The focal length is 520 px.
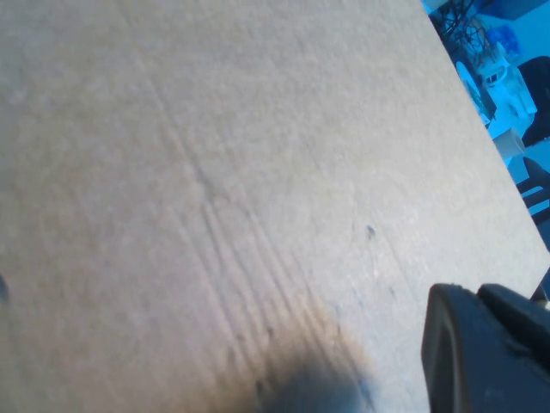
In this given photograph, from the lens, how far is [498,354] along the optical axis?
8.5cm

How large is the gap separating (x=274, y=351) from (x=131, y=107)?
6.9cm

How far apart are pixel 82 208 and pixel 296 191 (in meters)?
0.07

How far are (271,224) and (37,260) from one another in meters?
0.07

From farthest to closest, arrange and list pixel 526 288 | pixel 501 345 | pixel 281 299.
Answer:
pixel 526 288 > pixel 281 299 > pixel 501 345

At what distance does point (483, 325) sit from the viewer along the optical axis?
95 mm

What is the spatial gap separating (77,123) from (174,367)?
0.06 m

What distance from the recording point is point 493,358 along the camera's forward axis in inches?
3.29

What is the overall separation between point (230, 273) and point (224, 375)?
0.02 meters

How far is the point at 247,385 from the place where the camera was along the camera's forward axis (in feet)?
0.39

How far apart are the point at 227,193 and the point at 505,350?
7.7cm

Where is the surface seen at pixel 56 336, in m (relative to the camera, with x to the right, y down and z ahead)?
(-0.038, 0.022, 0.093)

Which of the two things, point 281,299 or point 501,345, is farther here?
point 281,299

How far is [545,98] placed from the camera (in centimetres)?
198.6

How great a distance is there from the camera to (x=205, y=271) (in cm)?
12.2

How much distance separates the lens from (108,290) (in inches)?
4.06

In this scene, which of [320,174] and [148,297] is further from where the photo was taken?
[320,174]

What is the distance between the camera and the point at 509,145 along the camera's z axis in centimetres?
161.4

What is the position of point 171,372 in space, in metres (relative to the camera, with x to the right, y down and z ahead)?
(-0.020, 0.032, 0.106)

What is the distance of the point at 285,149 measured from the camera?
0.16 meters

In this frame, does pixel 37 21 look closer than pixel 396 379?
Yes

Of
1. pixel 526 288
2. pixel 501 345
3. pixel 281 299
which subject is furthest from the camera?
pixel 526 288

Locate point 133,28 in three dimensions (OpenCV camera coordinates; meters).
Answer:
(-0.035, -0.048, 0.136)
